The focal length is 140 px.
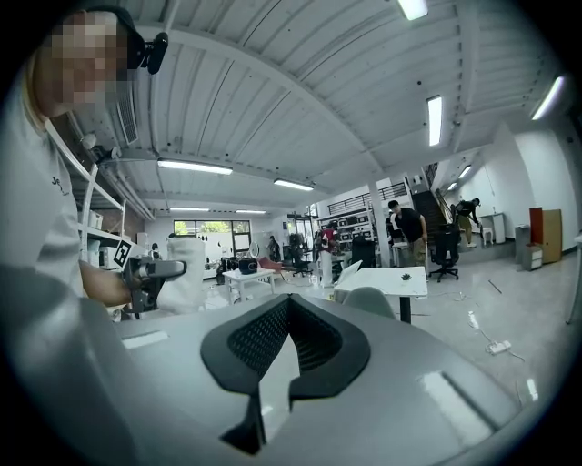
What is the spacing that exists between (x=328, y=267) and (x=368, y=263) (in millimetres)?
1068

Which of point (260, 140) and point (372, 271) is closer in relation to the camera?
point (372, 271)

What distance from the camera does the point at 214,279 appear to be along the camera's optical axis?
4.570 metres

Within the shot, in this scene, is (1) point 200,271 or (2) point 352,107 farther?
(2) point 352,107

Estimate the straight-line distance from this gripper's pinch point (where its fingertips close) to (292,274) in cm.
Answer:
513.3

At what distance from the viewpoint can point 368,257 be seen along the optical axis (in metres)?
2.166

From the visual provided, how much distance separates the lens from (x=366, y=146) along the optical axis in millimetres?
2328

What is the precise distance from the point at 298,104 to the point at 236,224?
16.745 ft

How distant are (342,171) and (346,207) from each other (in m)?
3.711

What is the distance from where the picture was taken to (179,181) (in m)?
2.768

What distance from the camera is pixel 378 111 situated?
1.490 m

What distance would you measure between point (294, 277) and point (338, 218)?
245.1 centimetres

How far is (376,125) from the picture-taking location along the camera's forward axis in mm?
1778

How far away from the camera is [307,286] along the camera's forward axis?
3.440 metres

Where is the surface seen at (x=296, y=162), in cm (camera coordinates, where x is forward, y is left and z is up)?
(291.7, -10.3, 145.1)

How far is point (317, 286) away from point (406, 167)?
400.8 centimetres

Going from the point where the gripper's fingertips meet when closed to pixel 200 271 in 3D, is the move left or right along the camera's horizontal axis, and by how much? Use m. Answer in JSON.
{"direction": "left", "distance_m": 0.170}

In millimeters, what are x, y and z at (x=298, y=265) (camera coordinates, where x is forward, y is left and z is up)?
(4698, -255, -1333)

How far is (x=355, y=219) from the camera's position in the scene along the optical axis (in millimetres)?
3775

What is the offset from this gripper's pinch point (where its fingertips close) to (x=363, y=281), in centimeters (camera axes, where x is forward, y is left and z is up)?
(99.8, -65.1, -43.6)

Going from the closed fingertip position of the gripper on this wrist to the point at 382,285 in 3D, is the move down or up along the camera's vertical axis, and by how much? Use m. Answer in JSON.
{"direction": "down", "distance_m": 0.409}

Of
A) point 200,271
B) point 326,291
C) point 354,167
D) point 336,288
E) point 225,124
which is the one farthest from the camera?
point 354,167

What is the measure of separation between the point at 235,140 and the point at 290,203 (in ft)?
12.593

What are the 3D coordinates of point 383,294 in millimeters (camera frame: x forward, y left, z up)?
(762, -611, -448)

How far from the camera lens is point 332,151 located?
8.493ft

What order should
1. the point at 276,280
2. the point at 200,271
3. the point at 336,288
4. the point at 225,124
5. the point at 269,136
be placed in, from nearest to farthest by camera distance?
the point at 200,271, the point at 336,288, the point at 225,124, the point at 269,136, the point at 276,280

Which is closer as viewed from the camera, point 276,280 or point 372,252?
point 372,252
